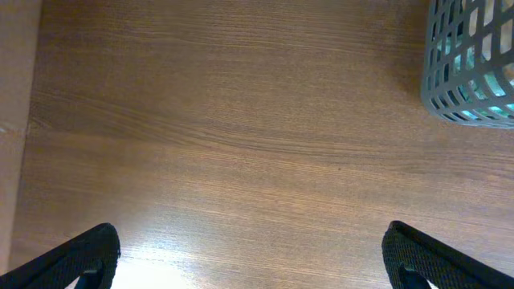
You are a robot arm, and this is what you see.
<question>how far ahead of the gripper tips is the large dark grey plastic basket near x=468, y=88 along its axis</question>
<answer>Roughly 6.9 inches</answer>
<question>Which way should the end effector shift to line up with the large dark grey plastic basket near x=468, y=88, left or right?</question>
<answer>Right</answer>
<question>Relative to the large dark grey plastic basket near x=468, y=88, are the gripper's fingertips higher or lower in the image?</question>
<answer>Lower</answer>
